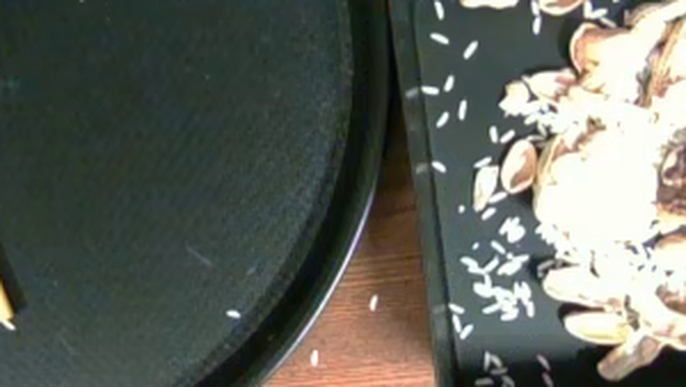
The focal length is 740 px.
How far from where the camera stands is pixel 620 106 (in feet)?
0.947

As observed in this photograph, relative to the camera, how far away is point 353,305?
310 mm

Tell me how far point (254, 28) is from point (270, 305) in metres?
0.114

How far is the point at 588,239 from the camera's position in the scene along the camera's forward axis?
29.6 cm

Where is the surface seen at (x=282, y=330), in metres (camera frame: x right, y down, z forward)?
(-0.025, 0.055, 0.297)

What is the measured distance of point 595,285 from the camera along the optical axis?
29.8cm

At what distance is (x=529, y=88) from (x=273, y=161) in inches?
4.02

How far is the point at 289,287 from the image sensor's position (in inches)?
11.98

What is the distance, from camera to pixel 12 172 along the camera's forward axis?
313mm

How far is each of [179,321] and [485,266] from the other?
12.7 centimetres

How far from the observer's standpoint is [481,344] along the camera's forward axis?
0.305m

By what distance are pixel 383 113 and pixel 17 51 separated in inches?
6.38

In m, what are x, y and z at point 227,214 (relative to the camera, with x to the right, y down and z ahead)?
(-0.049, 0.009, 0.308)

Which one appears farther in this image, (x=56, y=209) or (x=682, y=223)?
(x=56, y=209)

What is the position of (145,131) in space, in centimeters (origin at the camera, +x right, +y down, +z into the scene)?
(-8.4, -2.6, 30.8)

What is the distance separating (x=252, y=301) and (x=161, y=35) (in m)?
0.118

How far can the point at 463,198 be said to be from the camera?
303mm

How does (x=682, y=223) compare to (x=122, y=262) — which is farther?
(x=122, y=262)

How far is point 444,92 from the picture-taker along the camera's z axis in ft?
0.991

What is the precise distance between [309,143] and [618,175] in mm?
114
